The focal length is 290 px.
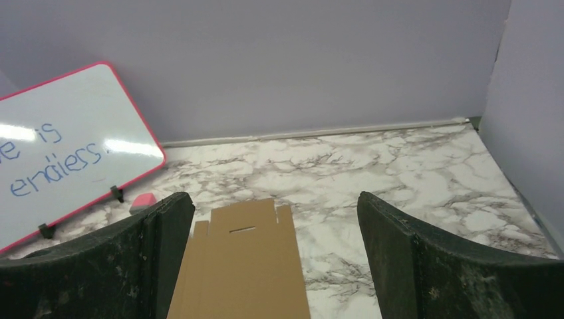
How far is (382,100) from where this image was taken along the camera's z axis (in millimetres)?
679

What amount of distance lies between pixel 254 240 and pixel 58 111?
0.549 metres

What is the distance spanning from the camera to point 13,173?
609 mm

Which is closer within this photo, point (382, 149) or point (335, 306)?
point (335, 306)

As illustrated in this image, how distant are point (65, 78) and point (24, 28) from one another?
0.154 meters

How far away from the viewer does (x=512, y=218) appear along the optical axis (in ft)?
1.475

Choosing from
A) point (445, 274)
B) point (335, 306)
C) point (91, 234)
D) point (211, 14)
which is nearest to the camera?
point (445, 274)

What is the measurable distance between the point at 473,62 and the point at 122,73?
0.811 metres

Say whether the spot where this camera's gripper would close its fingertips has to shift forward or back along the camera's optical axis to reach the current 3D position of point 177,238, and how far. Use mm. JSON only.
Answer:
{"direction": "back", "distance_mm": 21}

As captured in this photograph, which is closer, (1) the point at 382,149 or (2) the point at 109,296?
(2) the point at 109,296

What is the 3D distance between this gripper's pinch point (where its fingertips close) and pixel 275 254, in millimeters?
357

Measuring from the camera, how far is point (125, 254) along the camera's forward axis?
88 mm

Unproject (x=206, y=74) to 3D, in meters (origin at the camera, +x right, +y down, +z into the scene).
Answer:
(-0.186, -0.210, 0.692)

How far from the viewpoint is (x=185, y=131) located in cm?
82.3

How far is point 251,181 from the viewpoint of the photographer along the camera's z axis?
638mm

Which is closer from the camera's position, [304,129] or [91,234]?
[91,234]

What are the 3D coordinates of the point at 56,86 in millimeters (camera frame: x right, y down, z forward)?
(-527, -173, 662)

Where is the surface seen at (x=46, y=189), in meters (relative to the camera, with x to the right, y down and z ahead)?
(-0.516, 0.062, 0.622)

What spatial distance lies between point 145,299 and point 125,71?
758 millimetres

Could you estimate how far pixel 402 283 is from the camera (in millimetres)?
92

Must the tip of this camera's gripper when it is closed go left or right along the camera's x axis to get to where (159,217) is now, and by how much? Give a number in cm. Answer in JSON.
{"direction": "left", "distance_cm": 4.3}

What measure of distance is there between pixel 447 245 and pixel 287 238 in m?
0.438

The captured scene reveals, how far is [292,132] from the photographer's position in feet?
2.469

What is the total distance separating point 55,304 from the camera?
6.2 centimetres

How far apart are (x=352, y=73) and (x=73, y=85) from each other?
2.135 feet

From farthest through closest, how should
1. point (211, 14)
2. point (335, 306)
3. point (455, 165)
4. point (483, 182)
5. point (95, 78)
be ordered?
point (95, 78), point (211, 14), point (455, 165), point (483, 182), point (335, 306)

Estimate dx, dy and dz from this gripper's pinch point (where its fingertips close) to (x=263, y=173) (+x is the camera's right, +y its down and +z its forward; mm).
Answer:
(-40, 9, 500)
